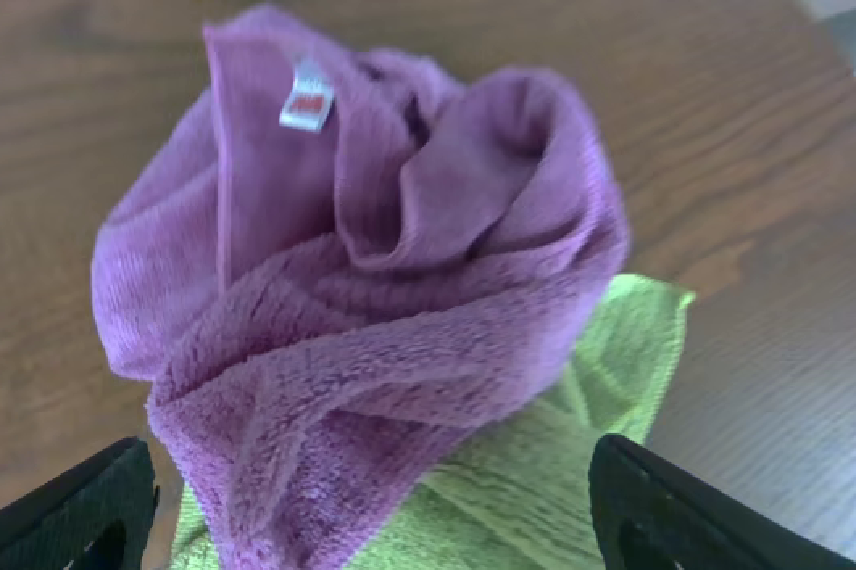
In the gripper's own frame, what's the up/down move from the current aim to the green cloth at (492, 520)?
Go 6.2 cm down.
The green cloth at (492, 520), left or right of the fingertips, and how much?
Around 4.0 cm right.
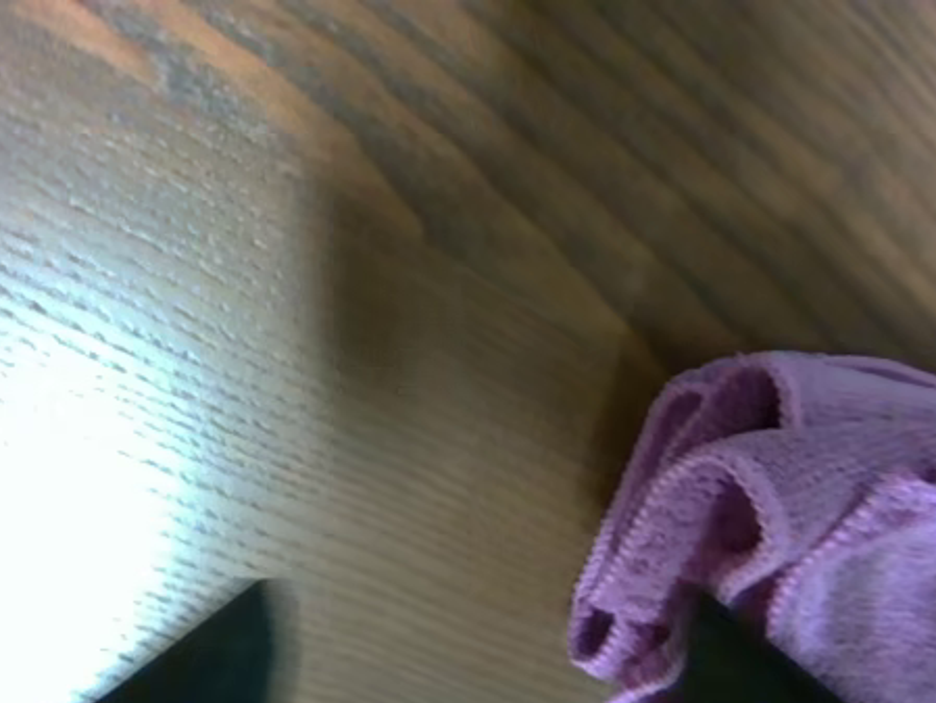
The cloth at (880, 503), left or right of the fingertips, and how much?
Around 7.7 cm right.
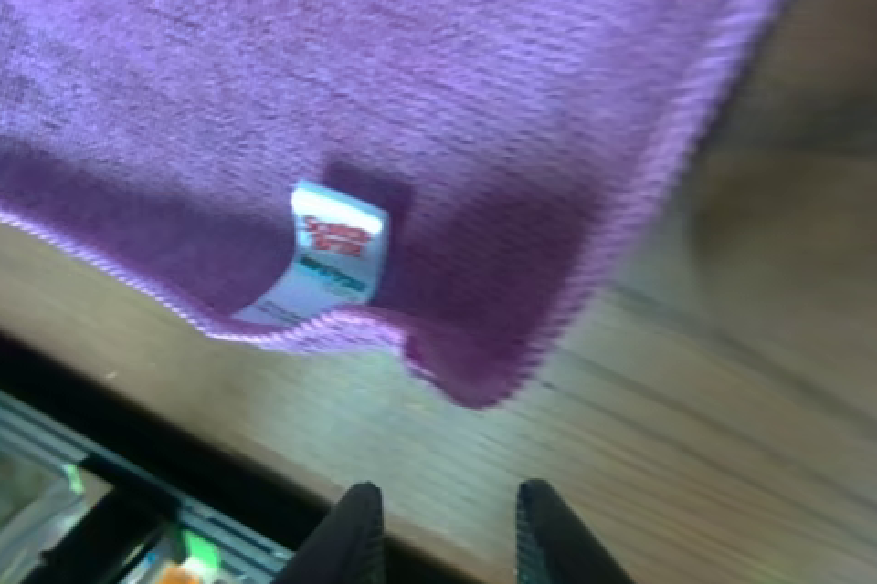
The cloth at (116, 112), left or right of the fingertips, and how much?
Around 7.4 cm left.
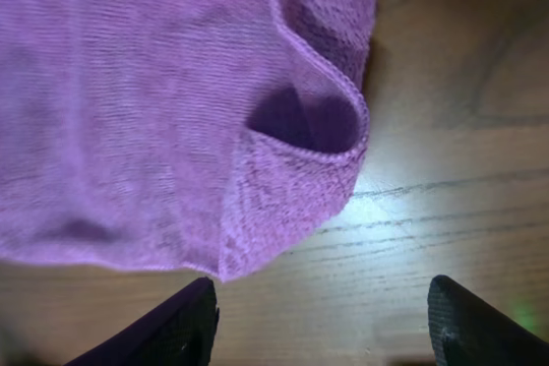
The cloth at (182, 115), left or right of the fingertips, and how much?
Around 6.8 cm left.
